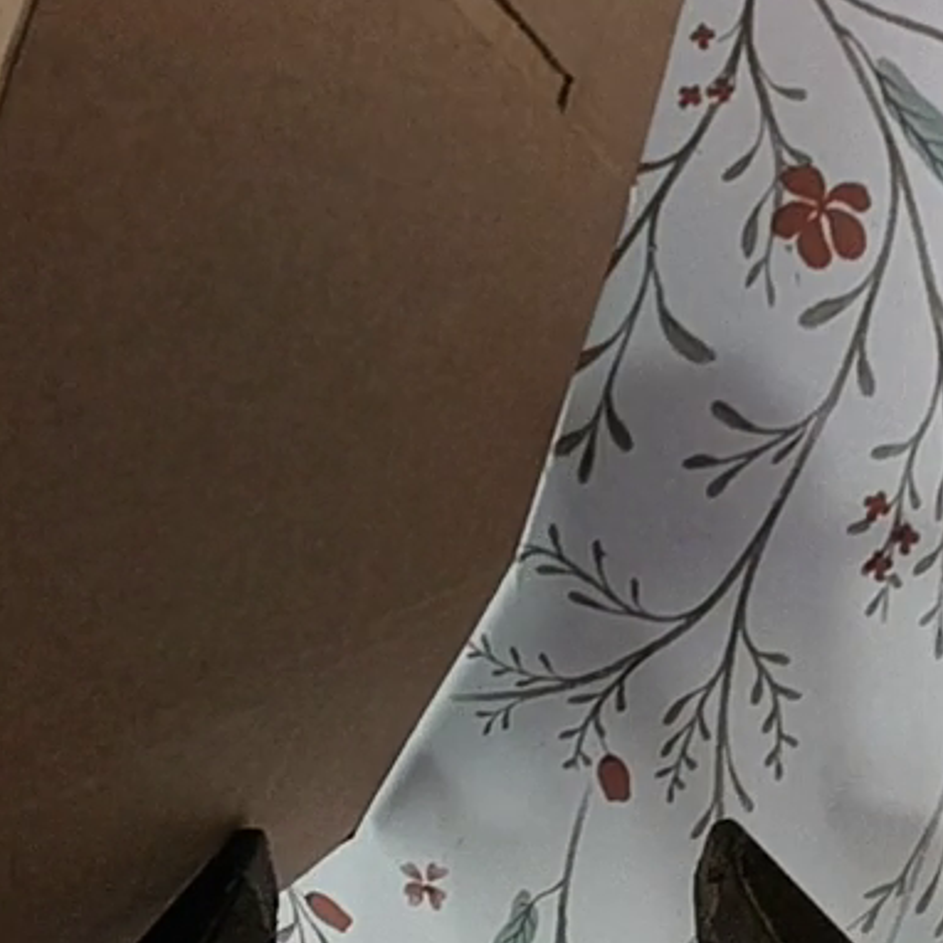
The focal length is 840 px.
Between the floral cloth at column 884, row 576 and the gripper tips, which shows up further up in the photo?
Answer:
the floral cloth at column 884, row 576
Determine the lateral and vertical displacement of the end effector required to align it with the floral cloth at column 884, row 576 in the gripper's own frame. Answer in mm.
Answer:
right: 58 mm; up: 23 mm
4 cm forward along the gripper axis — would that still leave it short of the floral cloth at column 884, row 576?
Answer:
no
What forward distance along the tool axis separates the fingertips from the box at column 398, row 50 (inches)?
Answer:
roughly 0.4 in
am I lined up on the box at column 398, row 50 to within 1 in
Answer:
no
